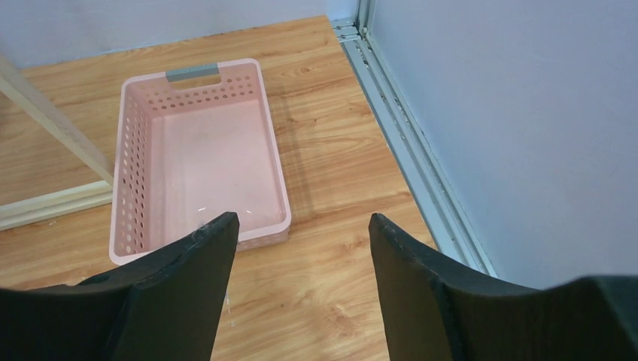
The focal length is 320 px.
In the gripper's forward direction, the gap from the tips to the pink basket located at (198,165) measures 264 millimetres.
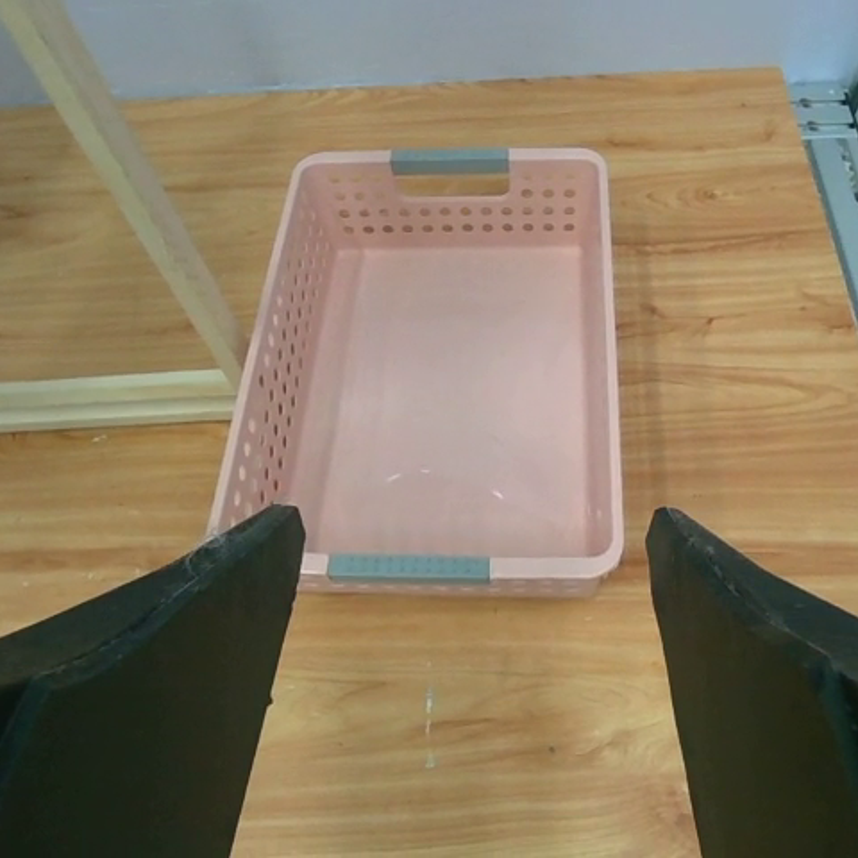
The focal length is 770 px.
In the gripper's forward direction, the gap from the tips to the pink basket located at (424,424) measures 246 millimetres.
